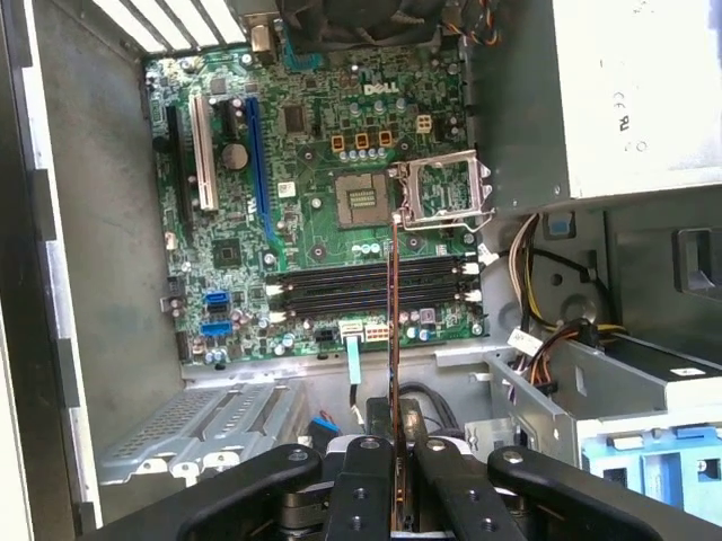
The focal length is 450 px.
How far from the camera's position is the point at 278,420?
275 millimetres

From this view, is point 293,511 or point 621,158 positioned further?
point 621,158

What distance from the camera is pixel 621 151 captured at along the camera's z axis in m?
0.206

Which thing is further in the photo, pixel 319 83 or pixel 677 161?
pixel 319 83

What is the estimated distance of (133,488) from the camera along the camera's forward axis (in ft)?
0.717

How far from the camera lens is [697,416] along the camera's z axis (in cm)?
20.7

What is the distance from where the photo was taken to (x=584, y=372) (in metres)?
0.291

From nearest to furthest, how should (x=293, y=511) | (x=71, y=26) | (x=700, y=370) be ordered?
(x=293, y=511), (x=700, y=370), (x=71, y=26)

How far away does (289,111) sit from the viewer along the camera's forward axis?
343mm

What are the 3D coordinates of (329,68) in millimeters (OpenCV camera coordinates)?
(-25, -160, 344)

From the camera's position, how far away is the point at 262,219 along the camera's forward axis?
1.145 ft

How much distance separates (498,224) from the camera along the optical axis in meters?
0.358

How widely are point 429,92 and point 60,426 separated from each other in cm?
31.8

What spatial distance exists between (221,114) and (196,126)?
0.069 ft

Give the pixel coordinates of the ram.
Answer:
(394,327)

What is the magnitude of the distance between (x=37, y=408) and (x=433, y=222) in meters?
0.271

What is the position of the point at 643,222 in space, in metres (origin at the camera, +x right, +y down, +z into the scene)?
(0.200, -0.037, 0.313)

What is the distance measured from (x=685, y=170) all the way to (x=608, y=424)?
4.89 inches
